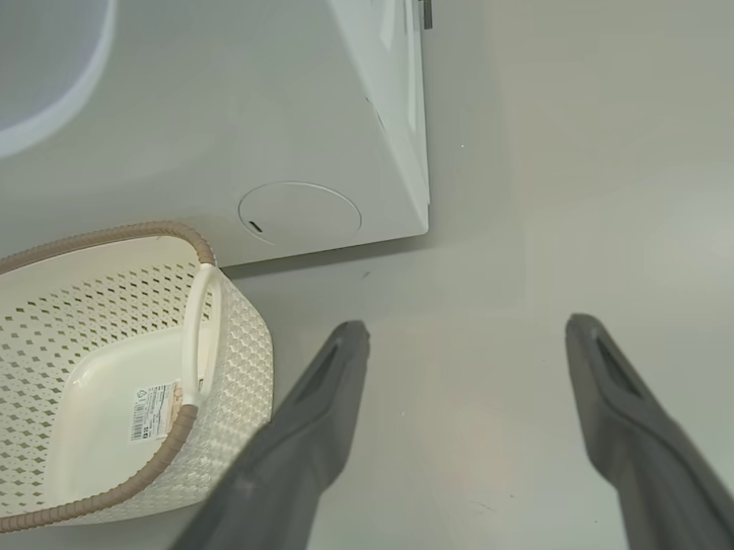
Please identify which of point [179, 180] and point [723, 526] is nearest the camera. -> point [723, 526]
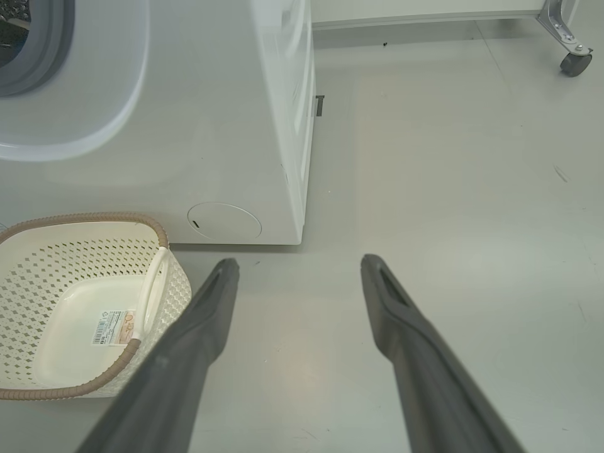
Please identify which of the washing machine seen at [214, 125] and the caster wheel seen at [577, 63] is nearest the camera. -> the washing machine
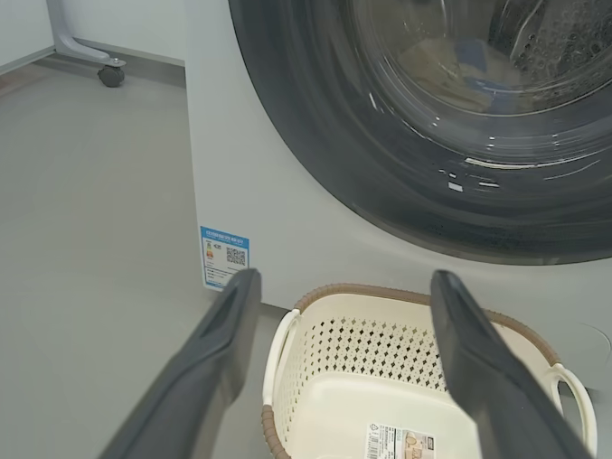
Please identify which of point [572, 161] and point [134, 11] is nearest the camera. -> point [572, 161]
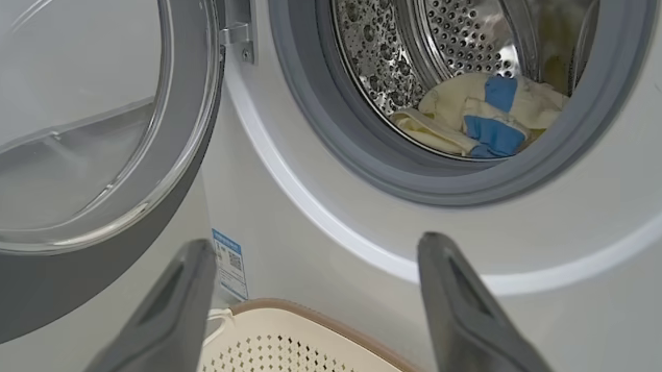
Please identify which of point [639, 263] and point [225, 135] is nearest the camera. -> point [639, 263]
